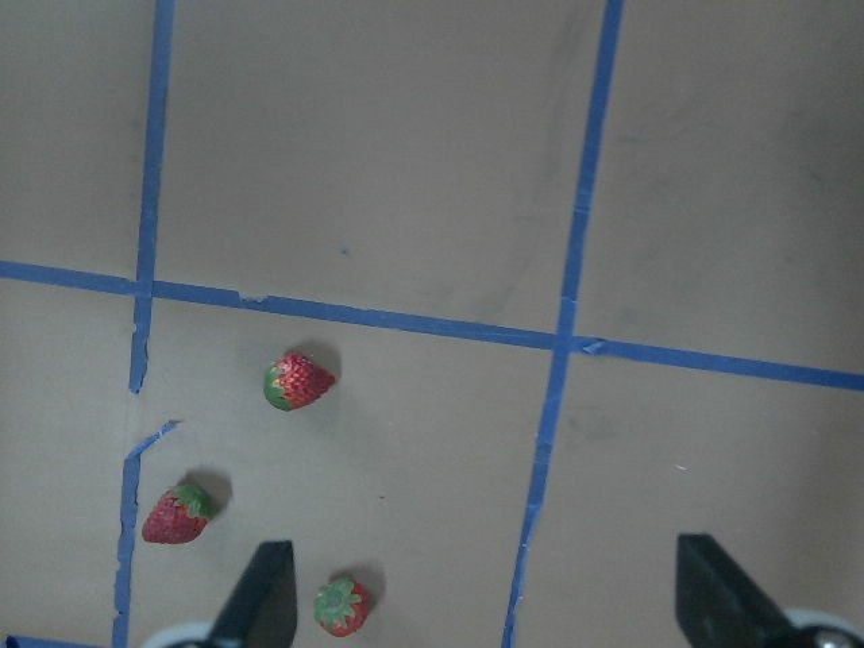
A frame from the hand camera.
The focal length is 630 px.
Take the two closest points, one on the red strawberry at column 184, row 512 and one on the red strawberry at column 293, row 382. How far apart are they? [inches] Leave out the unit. 3
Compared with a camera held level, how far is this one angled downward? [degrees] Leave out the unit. 81
